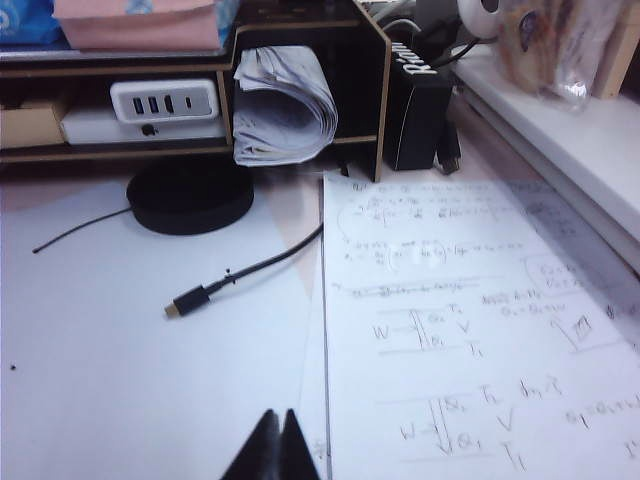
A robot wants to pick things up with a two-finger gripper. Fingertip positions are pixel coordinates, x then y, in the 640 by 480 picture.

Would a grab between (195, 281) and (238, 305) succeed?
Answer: Yes

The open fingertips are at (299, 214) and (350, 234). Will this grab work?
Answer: No

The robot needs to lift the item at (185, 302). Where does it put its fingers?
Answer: [[269, 254], [297, 270]]

